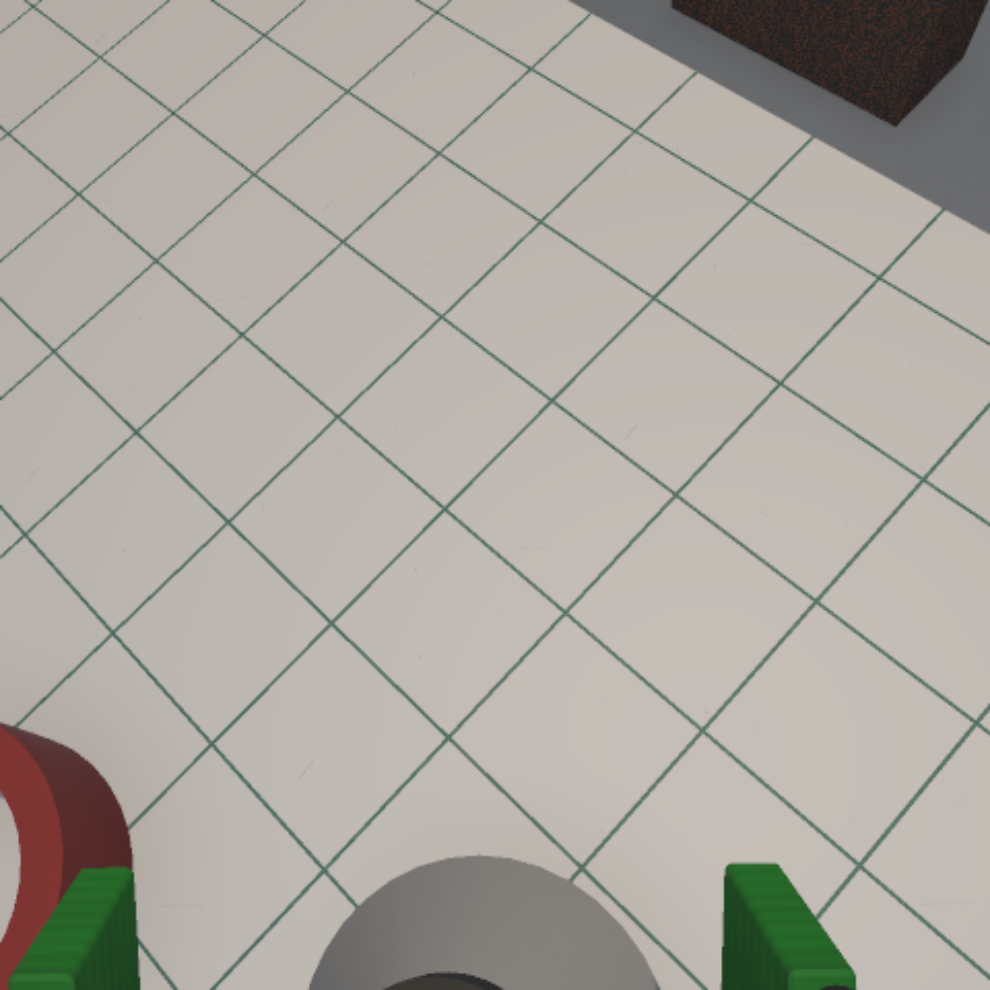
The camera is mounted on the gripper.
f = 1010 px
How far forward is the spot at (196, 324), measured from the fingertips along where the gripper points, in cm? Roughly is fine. 28cm.
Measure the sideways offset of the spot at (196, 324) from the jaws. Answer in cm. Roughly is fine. Left 9cm.
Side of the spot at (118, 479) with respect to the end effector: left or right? Left.
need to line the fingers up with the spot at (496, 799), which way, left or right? Right.
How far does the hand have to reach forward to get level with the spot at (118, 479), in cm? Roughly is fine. 25cm.
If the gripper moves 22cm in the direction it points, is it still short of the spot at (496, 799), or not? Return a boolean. False
